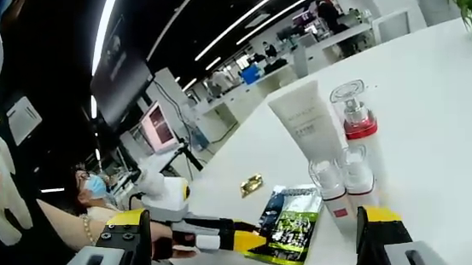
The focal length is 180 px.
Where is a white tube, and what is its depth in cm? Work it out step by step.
Location: (302, 112)
Endpoints: (290, 135), (330, 116)
Size in the image = sqrt((330 - 290)^2 + (135 - 116)^2) = 44 px
Physical size: about 5.0 cm
Distance from the camera = focal length * physical size / size in the image = 180 * 5.0 / 44 = 20.5 cm
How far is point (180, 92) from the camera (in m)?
4.662
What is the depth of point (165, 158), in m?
0.789
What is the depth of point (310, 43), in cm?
362.3
